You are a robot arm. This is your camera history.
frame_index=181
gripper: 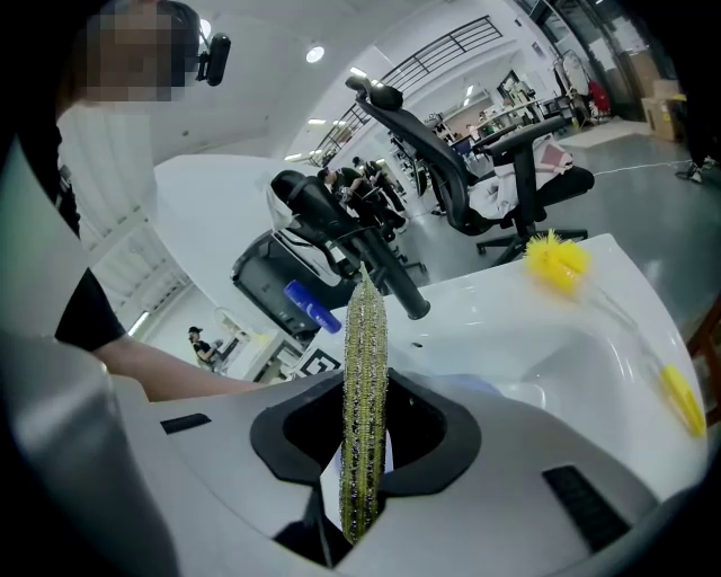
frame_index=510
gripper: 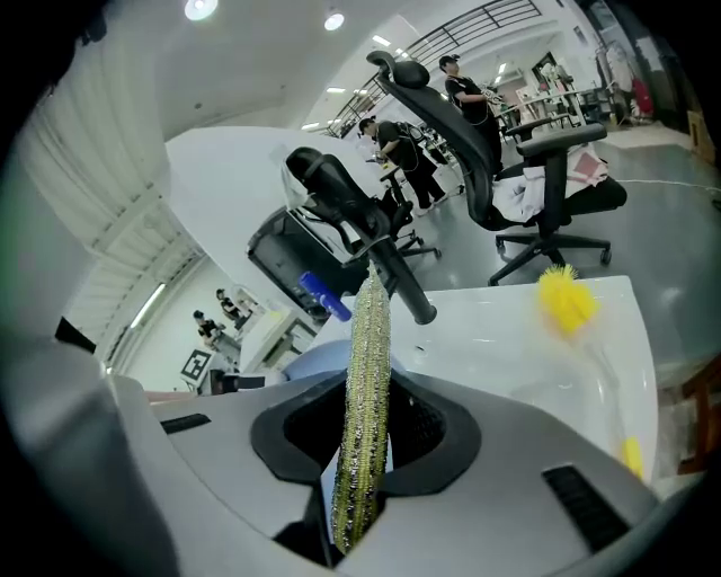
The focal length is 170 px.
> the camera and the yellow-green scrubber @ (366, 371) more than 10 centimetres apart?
no
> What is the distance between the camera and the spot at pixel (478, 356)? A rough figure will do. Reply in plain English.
The range from the camera to the spot at pixel (478, 356) is 21 centimetres.
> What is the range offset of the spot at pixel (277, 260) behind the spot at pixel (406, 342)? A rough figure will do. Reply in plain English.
In this image, the spot at pixel (277, 260) is behind the spot at pixel (406, 342) by roughly 104 centimetres.
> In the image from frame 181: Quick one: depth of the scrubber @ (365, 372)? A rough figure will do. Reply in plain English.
In camera coordinates, the scrubber @ (365, 372) has a depth of 7 centimetres.
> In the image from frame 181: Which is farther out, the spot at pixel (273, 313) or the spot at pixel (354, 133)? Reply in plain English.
Of the spot at pixel (273, 313) and the spot at pixel (354, 133), the more distant from the viewpoint is the spot at pixel (354, 133).
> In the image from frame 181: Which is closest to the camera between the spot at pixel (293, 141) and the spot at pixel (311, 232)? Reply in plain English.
Out of the spot at pixel (293, 141) and the spot at pixel (311, 232), closest to the camera is the spot at pixel (311, 232).
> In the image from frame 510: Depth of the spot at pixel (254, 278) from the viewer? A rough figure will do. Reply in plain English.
In camera coordinates, the spot at pixel (254, 278) has a depth of 152 centimetres.
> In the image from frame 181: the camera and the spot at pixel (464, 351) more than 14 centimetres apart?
yes
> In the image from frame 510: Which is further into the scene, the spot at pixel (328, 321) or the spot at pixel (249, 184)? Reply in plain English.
Of the two, the spot at pixel (328, 321) and the spot at pixel (249, 184), the farther is the spot at pixel (249, 184).
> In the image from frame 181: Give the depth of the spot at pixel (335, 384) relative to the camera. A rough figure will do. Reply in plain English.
From the lens, the spot at pixel (335, 384) is about 8 centimetres away.
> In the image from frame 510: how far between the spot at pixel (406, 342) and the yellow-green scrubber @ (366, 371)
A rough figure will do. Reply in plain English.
The spot at pixel (406, 342) and the yellow-green scrubber @ (366, 371) sit about 27 centimetres from each other.
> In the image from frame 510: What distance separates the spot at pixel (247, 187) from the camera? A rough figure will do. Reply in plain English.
The spot at pixel (247, 187) appears at a camera distance of 160 centimetres.
